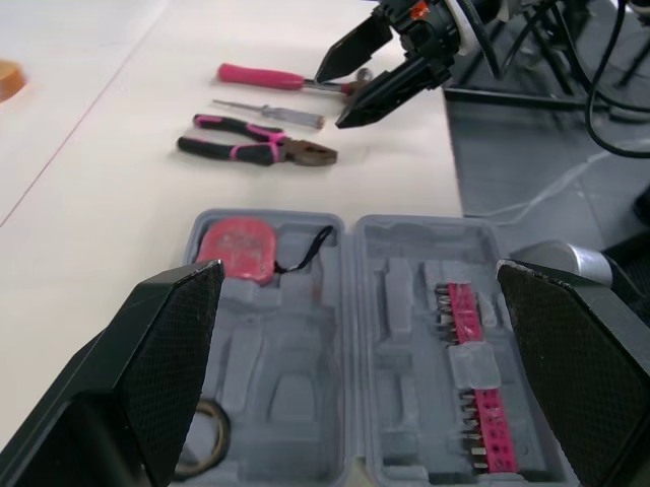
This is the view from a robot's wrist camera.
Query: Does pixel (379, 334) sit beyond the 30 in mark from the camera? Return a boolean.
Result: false
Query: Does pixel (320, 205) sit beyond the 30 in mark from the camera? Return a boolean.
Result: false
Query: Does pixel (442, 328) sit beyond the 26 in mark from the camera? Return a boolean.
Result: false
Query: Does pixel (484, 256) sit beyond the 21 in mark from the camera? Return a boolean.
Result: false
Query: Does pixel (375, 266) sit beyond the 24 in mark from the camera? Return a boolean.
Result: false
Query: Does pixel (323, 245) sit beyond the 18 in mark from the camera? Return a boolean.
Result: false
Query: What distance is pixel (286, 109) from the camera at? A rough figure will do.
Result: 17 in, roughly.
